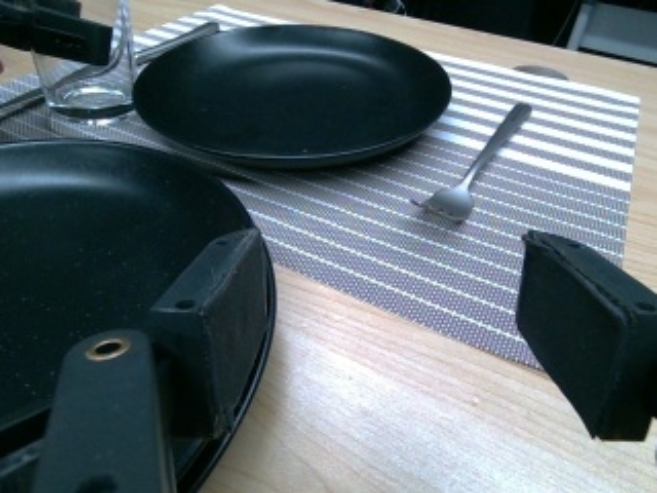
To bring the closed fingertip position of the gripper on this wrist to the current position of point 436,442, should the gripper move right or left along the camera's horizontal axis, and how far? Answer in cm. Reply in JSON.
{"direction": "right", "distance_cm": 2.2}

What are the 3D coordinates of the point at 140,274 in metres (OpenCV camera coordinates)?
(-0.076, 0.011, 0.185)

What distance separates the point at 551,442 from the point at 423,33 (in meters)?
0.419

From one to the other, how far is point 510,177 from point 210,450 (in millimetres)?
229

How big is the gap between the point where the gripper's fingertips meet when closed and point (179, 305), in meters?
0.056

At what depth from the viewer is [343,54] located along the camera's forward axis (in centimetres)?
36.9

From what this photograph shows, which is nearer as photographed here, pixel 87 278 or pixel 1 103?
pixel 87 278

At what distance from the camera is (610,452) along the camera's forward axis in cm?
14.6

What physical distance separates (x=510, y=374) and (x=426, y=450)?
0.047 m

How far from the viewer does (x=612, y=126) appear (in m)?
0.313

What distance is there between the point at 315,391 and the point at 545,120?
0.879ft

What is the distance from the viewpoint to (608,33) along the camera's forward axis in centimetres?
144.8

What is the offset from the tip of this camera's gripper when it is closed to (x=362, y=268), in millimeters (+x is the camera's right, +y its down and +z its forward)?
(1, 4, 101)

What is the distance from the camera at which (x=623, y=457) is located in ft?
0.476

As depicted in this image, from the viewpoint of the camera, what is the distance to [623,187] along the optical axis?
25.7 cm

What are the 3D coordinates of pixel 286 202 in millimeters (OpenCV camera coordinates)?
(-23, -24, 250)

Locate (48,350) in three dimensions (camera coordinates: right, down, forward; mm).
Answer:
(-98, 36, 162)

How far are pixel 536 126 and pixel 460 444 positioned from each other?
247mm

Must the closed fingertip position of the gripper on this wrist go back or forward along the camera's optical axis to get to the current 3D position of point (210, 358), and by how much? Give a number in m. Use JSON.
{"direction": "back", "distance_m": 0.040}

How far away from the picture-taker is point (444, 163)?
277 mm

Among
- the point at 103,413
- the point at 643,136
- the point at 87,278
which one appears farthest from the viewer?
the point at 643,136

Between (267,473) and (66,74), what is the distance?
10.46 inches

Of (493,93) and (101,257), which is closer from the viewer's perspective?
(101,257)

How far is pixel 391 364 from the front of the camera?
0.576 ft

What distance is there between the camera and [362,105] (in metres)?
0.316

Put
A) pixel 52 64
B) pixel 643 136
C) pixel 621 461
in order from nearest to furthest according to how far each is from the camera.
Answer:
pixel 621 461
pixel 52 64
pixel 643 136
